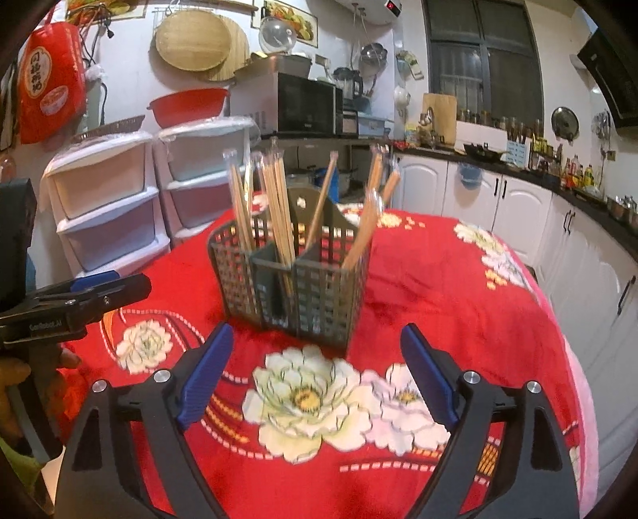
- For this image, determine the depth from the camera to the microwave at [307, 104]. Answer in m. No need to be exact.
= 0.89
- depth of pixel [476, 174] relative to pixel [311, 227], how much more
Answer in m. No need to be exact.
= 0.99
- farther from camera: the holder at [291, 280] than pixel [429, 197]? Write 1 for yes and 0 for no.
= 0
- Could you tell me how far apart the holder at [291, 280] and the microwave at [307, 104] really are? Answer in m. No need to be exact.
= 0.95
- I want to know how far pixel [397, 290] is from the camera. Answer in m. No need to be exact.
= 0.34
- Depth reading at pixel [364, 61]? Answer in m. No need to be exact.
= 1.52
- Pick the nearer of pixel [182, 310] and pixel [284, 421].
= pixel [284, 421]
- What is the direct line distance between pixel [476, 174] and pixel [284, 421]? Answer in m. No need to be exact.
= 1.68
